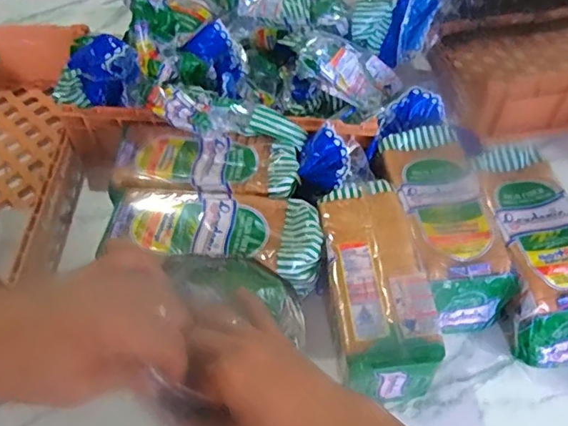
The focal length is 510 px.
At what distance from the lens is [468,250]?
2.071 ft

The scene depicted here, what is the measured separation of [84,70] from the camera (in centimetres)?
76.1

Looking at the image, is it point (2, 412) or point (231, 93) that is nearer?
point (2, 412)

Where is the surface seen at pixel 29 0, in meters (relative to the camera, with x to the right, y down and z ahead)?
(-0.624, -0.521, 1.275)

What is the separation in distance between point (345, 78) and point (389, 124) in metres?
0.103

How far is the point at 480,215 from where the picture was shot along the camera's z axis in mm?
661

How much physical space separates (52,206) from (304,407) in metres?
0.625

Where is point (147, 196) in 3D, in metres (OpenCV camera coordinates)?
(-0.185, -0.022, 0.696)

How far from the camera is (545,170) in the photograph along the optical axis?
703 millimetres

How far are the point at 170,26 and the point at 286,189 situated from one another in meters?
0.376

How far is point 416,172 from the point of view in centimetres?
71.9

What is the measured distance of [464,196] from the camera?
0.683 m

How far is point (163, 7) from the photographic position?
851 mm

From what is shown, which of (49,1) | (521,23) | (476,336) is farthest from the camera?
(49,1)

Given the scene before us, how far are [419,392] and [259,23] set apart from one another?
26.30 inches

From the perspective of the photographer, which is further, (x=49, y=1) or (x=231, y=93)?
(x=49, y=1)

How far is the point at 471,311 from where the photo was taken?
64.2cm

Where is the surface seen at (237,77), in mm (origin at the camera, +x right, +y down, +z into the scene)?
(-80, -233, 886)

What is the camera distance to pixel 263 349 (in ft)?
1.049

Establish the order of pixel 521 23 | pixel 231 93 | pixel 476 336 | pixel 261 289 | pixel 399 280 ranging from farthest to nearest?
pixel 521 23 > pixel 231 93 > pixel 476 336 > pixel 399 280 > pixel 261 289

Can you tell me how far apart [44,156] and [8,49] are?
25.3 cm

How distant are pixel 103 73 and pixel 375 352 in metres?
0.534

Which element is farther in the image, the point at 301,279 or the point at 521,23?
the point at 521,23
